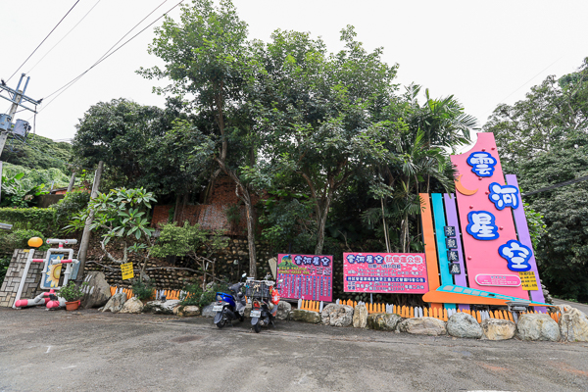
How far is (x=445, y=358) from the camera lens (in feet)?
14.3

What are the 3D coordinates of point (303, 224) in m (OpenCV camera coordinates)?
(0.30, 0.93, 8.66)

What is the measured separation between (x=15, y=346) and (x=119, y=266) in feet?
20.1

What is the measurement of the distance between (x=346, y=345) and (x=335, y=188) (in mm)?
4654

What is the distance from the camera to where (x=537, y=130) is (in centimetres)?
1616

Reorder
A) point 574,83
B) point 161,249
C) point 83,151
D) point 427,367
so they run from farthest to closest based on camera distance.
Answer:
point 574,83 → point 83,151 → point 161,249 → point 427,367

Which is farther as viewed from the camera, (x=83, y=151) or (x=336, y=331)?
(x=83, y=151)

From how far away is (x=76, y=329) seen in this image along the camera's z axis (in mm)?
5465

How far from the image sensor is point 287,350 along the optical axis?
4492 millimetres

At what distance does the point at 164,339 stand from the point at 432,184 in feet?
27.4

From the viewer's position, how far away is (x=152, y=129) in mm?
9508

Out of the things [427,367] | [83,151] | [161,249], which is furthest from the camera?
[83,151]

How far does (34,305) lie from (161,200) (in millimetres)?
5159

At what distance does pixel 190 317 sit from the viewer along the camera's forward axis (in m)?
6.99

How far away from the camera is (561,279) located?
1373 cm

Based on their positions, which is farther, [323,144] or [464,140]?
[464,140]

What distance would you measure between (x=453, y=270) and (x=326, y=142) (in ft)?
14.5

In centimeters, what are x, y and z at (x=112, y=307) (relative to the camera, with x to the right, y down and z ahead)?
(-508, 311, 749)

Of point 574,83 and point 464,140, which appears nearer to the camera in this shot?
point 464,140

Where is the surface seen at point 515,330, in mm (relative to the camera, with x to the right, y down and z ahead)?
(4711, 2860, 5691)

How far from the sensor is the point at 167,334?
5254 mm

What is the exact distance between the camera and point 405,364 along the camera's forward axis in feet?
13.1

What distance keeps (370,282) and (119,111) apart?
33.9 ft
